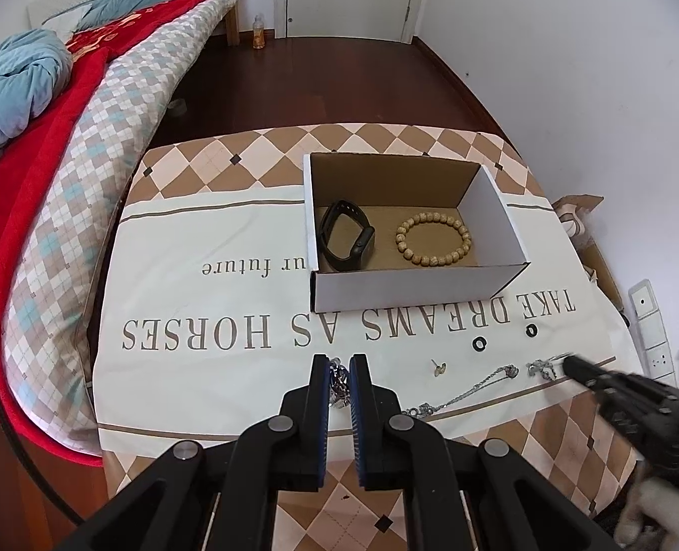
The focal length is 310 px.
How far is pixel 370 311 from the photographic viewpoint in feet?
0.88

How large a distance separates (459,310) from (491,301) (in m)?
0.04

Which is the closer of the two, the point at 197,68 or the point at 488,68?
the point at 488,68

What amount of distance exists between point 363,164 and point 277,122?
985 mm

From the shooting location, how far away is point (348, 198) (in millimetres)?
309

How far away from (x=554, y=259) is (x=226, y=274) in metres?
0.38

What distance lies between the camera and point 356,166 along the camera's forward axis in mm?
273

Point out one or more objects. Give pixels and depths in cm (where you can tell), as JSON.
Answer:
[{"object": "small earring", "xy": [438, 368], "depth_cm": 24.5}, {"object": "silver chain", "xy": [337, 383]}, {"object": "wooden bead bracelet", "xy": [435, 245]}, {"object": "ring pendant", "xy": [475, 388]}, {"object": "open white cardboard box", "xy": [414, 287], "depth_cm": 23.6}, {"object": "black watch", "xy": [347, 242]}]

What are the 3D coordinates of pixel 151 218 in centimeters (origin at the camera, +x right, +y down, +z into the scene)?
(-20.9, -6.5, 29.4)

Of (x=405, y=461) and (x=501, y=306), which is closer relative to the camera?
(x=405, y=461)

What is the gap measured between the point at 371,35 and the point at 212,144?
2.01 meters

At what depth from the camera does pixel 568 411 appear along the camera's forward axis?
0.23 metres

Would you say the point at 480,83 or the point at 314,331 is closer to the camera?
the point at 314,331

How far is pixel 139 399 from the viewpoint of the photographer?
0.681 feet

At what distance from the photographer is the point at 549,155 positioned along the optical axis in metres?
0.87

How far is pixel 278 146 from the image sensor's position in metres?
0.36

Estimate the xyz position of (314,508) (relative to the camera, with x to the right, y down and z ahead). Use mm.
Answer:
(-19, 177, 185)

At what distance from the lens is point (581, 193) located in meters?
0.75
